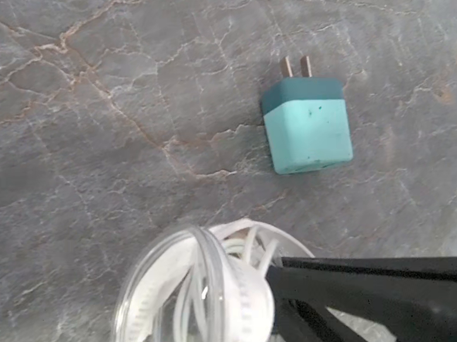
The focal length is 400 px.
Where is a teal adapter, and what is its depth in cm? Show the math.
Position in the image: (302, 104)
Edge pixels: (298, 77), (315, 169)
Span in the image = √((315 - 298)² + (169 - 77)²) = 94 px
Real span ≈ 4.7 cm
Distance from the camera = focal length × real span / span in the image = 400 × 4.7 / 94 = 20.0 cm
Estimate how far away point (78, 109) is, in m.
0.187
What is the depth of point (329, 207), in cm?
23.7
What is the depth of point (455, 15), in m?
0.322
